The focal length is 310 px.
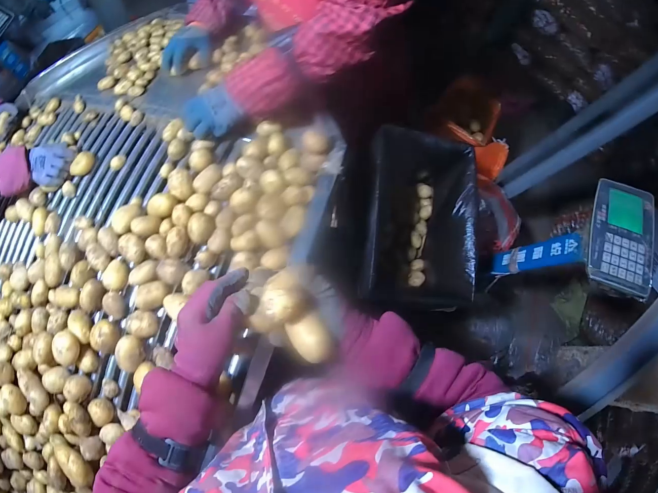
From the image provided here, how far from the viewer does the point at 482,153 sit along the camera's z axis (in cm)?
88.6

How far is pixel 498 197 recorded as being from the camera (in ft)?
2.941

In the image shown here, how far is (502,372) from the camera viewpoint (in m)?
1.306

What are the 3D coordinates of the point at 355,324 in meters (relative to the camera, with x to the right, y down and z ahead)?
(0.034, 0.098, 0.381)

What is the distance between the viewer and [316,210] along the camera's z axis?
50.5cm

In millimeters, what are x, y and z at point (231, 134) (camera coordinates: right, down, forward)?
(-199, -234, 592)

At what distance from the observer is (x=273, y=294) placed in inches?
13.28

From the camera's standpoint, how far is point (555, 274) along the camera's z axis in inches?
49.58

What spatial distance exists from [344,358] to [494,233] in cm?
78.9

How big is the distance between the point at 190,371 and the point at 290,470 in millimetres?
181

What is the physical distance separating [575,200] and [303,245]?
1746mm

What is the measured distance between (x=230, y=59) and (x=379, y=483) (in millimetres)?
796

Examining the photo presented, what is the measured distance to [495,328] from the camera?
1.363 m

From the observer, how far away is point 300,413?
26.0 cm

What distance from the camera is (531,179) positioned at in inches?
34.80

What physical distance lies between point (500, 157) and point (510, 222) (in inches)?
8.55

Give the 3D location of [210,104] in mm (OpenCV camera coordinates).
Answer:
(-210, -259, 490)
